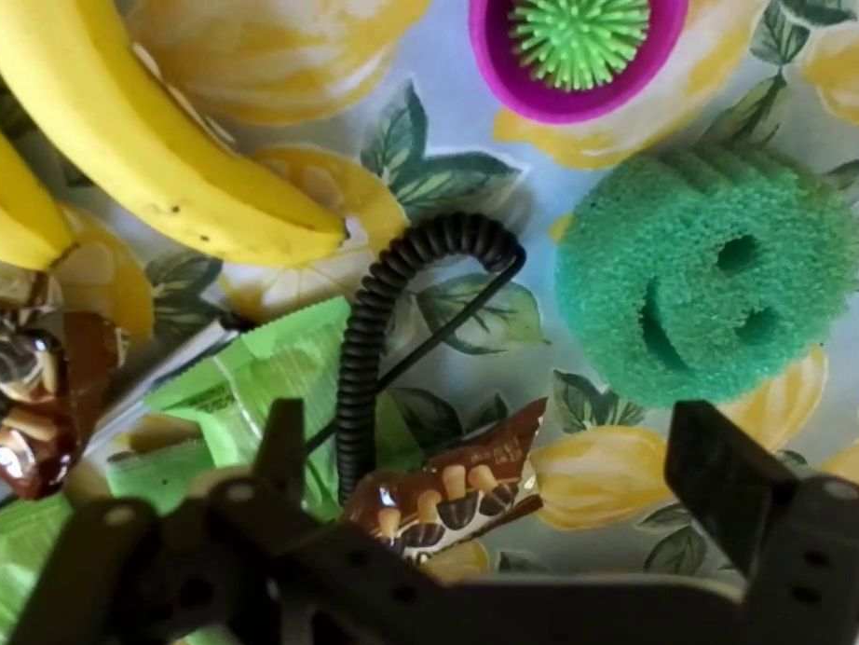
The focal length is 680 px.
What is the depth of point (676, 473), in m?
0.157
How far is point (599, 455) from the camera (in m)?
0.318
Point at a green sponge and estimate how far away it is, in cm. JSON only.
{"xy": [709, 253], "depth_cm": 22.3}
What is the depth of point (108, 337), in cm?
23.5
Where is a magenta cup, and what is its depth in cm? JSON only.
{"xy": [552, 105], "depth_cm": 20.0}
